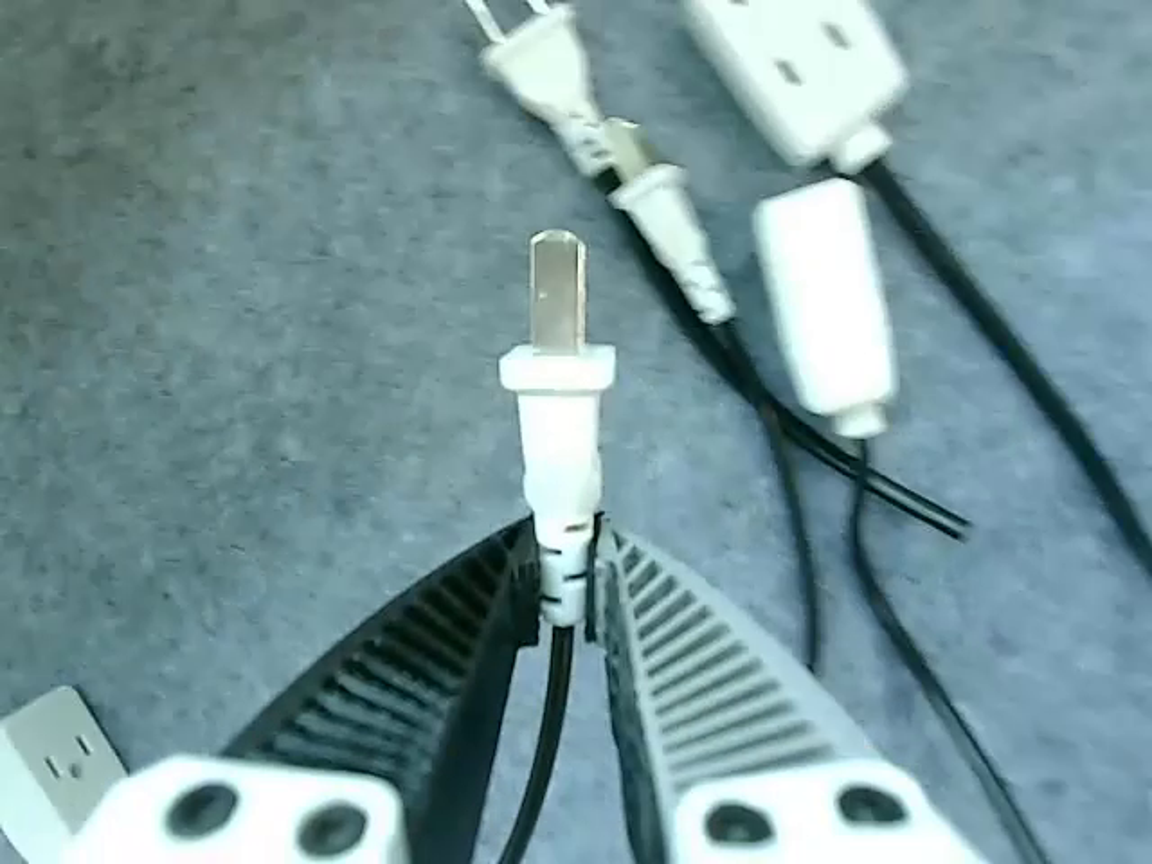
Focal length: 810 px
If the white two-slot socket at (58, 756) were pushed directly away from the white plug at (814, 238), would it move to the left or right in the image?
left
Tap the white two-slot socket on its side farthest from the white plug. Does it scoot right or left as the camera sees it?
right
